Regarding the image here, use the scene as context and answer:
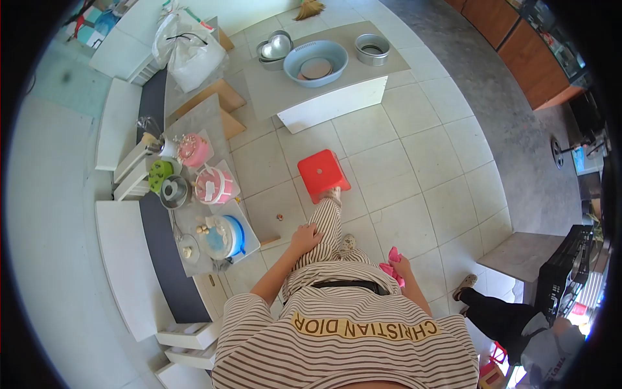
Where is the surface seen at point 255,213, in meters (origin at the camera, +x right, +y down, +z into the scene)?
(-0.409, 0.087, 1.406)

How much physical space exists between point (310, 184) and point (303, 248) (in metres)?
0.643

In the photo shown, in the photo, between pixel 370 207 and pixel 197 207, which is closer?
pixel 197 207

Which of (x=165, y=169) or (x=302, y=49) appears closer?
(x=302, y=49)

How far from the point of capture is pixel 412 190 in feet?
4.029

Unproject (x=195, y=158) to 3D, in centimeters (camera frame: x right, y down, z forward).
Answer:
(-62.0, -23.0, 91.9)

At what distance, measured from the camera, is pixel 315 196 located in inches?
45.90

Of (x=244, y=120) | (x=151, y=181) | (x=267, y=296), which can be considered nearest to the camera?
(x=267, y=296)

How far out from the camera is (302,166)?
1.114 m

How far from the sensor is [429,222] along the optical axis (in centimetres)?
119.2

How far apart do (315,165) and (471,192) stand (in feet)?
3.879

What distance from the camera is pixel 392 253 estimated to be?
0.695 metres

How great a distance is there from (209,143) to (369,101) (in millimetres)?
1053

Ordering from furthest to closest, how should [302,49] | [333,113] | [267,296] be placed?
[333,113]
[302,49]
[267,296]

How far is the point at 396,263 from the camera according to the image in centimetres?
62.0

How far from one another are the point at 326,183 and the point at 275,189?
427 mm

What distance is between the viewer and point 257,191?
1413 mm

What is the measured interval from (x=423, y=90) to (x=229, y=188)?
1.523 m

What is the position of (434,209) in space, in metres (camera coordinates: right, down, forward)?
(0.860, 0.057, 1.204)

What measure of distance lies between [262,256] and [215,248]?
2.035 ft

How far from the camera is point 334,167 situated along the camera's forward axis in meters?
1.096

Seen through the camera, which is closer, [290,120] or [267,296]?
[267,296]

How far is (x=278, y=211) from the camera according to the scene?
4.513 ft
